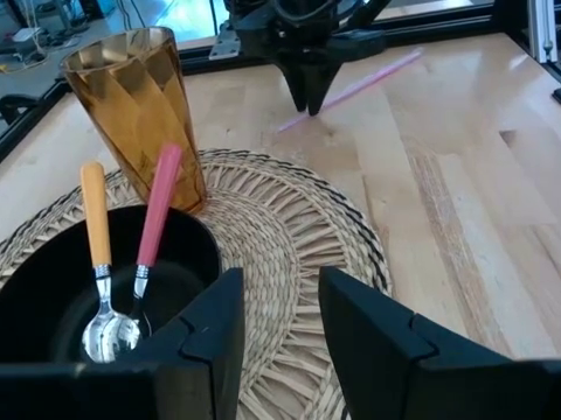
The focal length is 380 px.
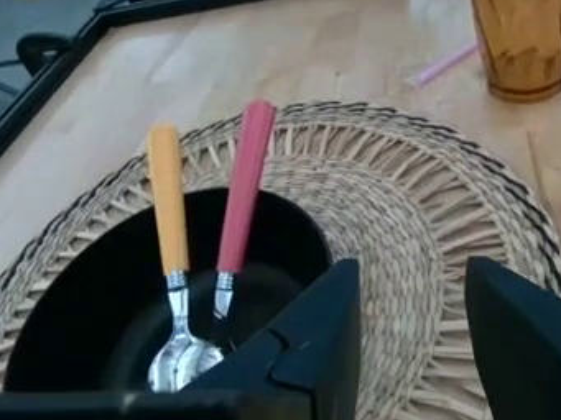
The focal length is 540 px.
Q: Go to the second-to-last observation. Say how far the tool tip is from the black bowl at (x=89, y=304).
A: 24cm
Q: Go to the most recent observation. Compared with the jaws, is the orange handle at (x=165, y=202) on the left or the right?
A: left
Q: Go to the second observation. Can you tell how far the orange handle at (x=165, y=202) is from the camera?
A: 29cm
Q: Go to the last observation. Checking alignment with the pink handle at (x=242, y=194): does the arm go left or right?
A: left
